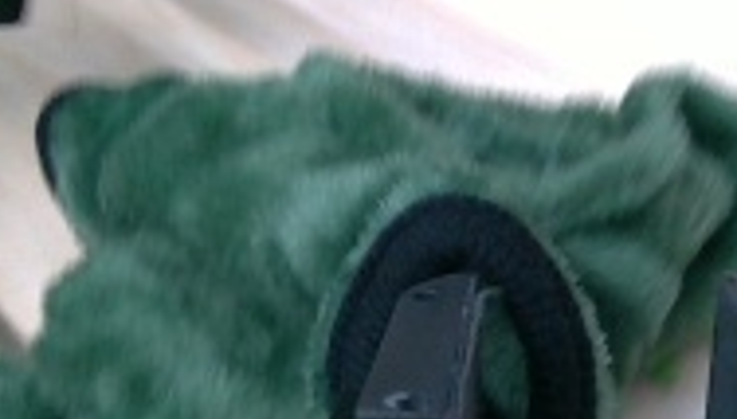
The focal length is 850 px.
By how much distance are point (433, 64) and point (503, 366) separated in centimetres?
17.7

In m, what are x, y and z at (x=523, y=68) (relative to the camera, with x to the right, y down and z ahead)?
(0.048, -0.043, 0.259)

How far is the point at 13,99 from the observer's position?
308 millimetres

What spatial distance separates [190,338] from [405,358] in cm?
10.6

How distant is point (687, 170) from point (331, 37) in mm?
146

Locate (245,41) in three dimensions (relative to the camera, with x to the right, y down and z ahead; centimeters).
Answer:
(-3.9, -5.5, 29.8)

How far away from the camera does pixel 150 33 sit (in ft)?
1.027

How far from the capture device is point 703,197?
0.581ft

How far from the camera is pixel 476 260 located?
10.4cm

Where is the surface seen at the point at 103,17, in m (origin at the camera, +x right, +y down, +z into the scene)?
(-0.091, -0.067, 0.325)

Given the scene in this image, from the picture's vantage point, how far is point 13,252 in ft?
0.870

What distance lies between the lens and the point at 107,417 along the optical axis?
17.8cm

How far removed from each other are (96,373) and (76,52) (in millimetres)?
165

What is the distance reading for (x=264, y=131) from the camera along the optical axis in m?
0.194

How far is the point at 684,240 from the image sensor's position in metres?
0.173

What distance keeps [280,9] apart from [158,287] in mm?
146

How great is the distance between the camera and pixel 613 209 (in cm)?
16.6
